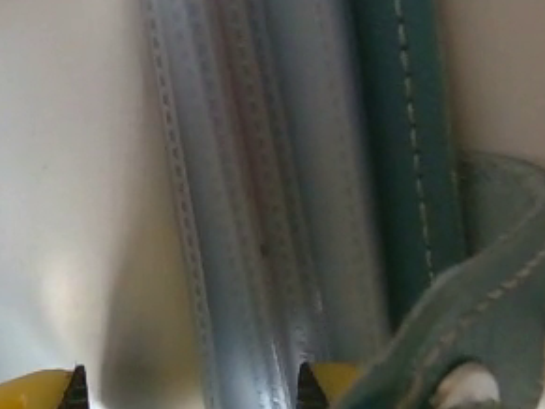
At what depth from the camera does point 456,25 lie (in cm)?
8.4

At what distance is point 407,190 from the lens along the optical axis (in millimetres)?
90

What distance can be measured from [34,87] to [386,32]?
0.045 meters

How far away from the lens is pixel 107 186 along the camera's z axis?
93 millimetres

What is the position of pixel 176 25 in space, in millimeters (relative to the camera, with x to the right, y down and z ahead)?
(-10, -20, 80)

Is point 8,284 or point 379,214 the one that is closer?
point 379,214

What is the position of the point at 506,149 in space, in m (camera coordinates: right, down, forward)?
(0.027, -0.007, 0.089)

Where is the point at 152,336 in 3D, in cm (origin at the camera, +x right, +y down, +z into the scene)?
(-1.6, 1.7, 9.8)

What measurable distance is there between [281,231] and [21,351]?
0.174ft

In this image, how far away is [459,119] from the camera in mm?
89

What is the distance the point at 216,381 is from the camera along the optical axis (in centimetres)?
9.9

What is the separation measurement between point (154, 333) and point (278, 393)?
1.7 cm

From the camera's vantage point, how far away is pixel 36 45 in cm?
9.0

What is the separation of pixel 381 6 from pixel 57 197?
49 mm

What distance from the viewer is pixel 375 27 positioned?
0.084m

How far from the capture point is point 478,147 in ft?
0.294

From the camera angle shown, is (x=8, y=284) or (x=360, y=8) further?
(x=8, y=284)

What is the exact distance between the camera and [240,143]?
0.087m

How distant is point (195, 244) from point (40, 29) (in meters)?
0.033
